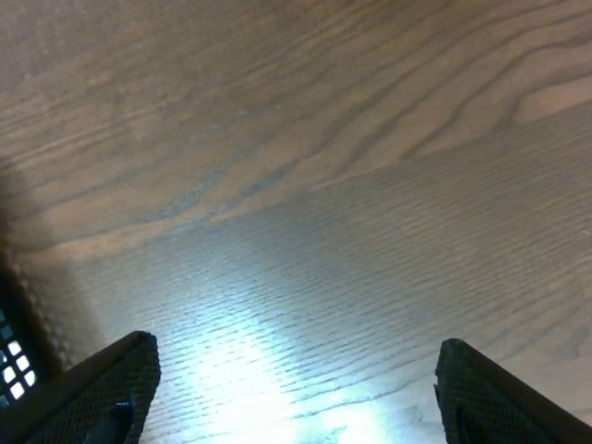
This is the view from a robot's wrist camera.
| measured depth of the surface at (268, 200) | 28 centimeters |
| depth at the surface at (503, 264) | 29 centimeters |
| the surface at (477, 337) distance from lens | 30 centimeters |
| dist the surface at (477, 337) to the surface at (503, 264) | 6 centimeters |
